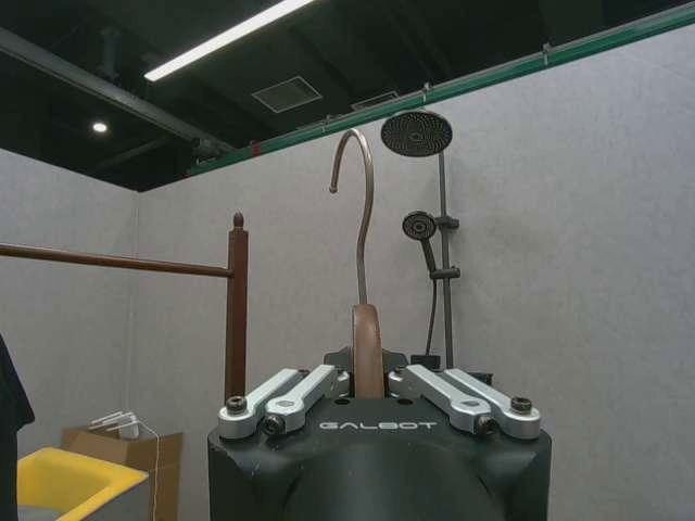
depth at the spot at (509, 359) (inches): 56
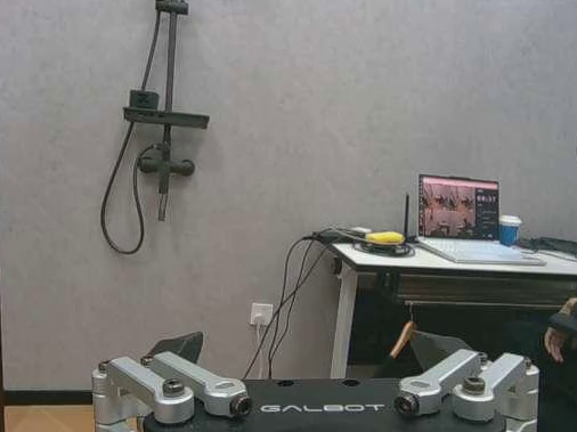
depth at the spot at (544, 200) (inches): 76
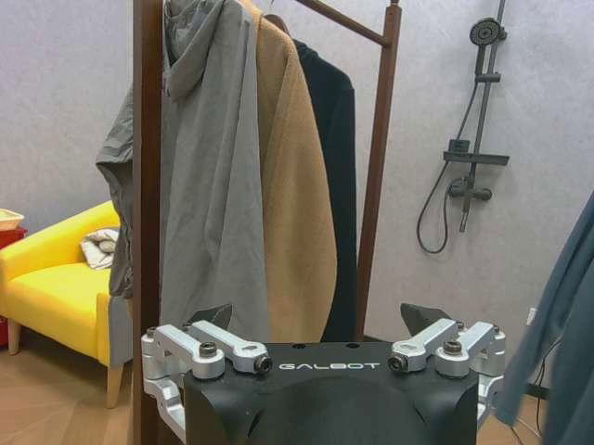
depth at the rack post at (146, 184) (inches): 25
